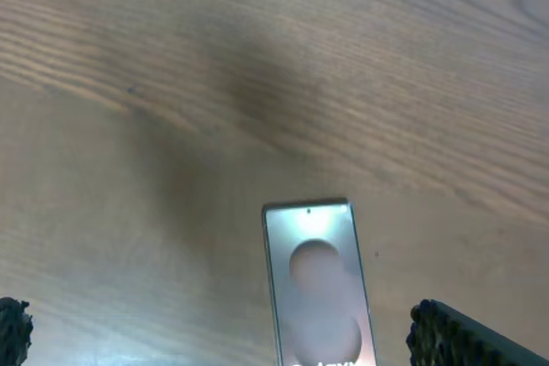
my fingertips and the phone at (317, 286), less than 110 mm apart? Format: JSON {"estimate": false}
